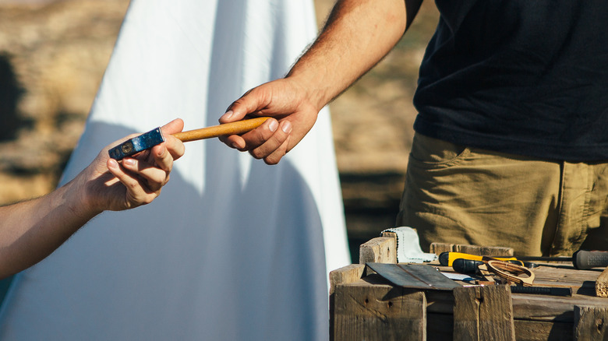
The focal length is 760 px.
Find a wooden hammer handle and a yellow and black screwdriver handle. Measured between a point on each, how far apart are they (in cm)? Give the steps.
Wooden hammer handle: at (220, 130), depth: about 110.0 cm
Yellow and black screwdriver handle: at (460, 255), depth: about 121.1 cm
Difference in the image plane: about 41.9 cm
Depth difference = 121.1 - 110.0 = 11.1 cm
Total distance = sqrt(difference in the image plane^2 + depth difference^2) = sqrt(41.9^2 + 11.1^2) = 43.3 cm
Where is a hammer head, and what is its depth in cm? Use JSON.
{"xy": [137, 144], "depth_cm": 100.9}
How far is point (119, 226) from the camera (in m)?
1.61
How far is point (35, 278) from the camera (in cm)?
155.3
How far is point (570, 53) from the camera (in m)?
1.36
